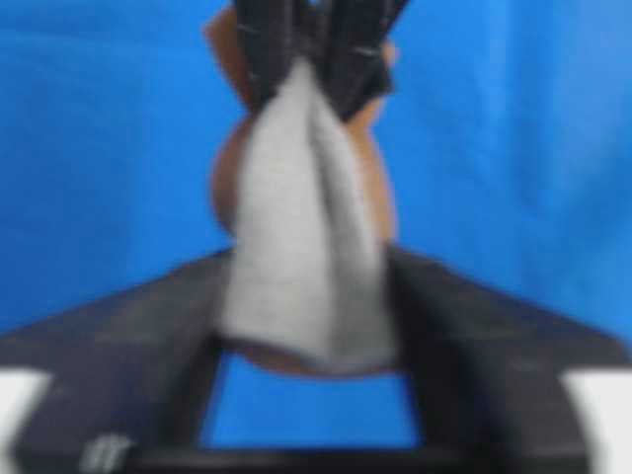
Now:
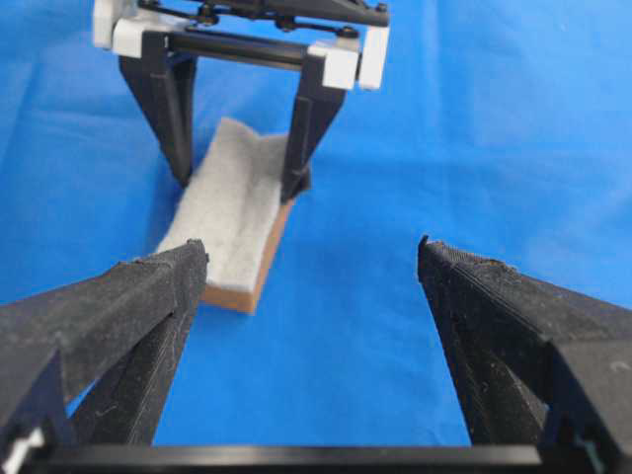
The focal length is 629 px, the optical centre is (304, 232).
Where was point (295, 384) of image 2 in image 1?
[312, 408]
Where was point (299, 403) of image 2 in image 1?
[316, 431]
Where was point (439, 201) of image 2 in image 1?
[503, 170]
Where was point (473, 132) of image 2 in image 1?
[554, 70]
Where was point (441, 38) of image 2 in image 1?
out of view
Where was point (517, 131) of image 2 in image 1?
[613, 70]
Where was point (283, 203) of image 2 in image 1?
moved
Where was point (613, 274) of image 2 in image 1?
out of view
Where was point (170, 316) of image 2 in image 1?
on the gripper
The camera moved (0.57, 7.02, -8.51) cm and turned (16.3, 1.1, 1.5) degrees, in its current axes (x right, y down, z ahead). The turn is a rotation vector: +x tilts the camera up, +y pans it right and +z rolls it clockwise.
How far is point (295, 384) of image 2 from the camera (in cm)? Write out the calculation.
In image 1: (312, 408)
Lens distortion: small
Corrected for the turn = (312, 408) rotated by (-16.3, -1.1, -1.5) degrees = (308, 624)
Disparity in y = 624 − 384 = 240 px
Pixels from centre = 624 − 232 = 392 px
Depth = (focal length × move down − pixels from centre × move ahead) ÷ disparity = (629 × 7.02 − 392 × (-8.51)) ÷ 240 = (4415.58 − (-3335.92)) ÷ 240 = 7751.5 ÷ 240 = 32.3 cm
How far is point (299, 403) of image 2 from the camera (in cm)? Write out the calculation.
In image 1: (316, 431)
Lens distortion: small
Corrected for the turn = (316, 431) rotated by (-16.3, -1.1, -1.5) degrees = (313, 654)
Disparity in y = 654 − 403 = 251 px
Pixels from centre = 654 − 232 = 422 px
Depth = (focal length × move down − pixels from centre × move ahead) ÷ disparity = (629 × 7.02 − 422 × (-8.51)) ÷ 251 = (4415.58 − (-3591.22)) ÷ 251 = 8006.8 ÷ 251 = 31.9 cm
